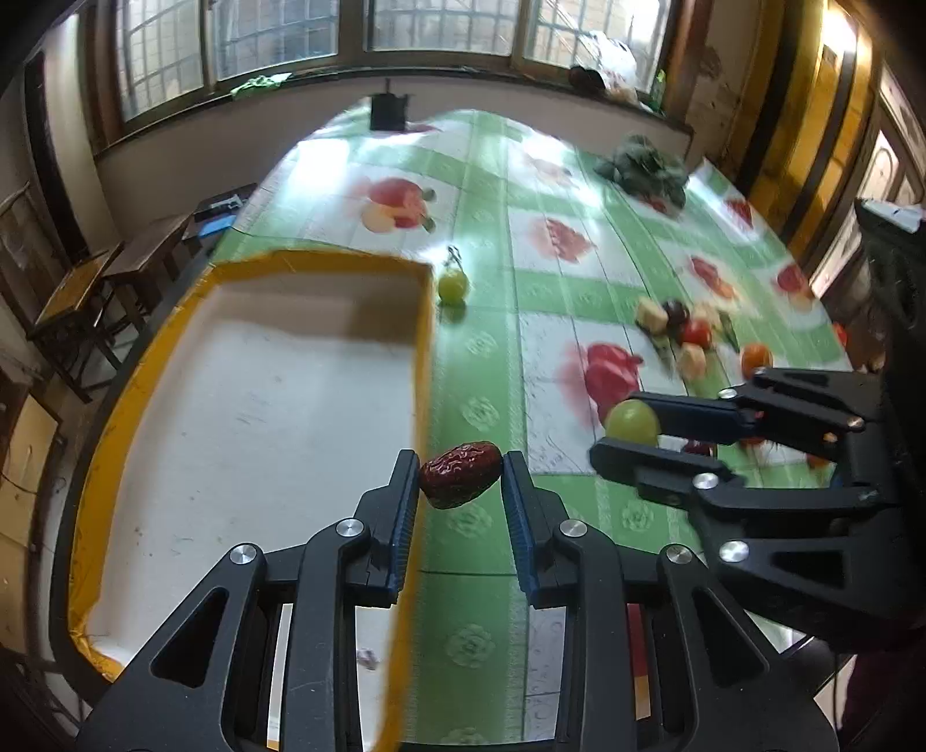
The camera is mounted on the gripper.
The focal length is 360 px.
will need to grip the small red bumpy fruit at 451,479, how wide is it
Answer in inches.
0.7 in
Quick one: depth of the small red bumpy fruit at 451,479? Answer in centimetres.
11.0 cm
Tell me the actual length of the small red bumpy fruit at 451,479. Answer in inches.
1.1 in
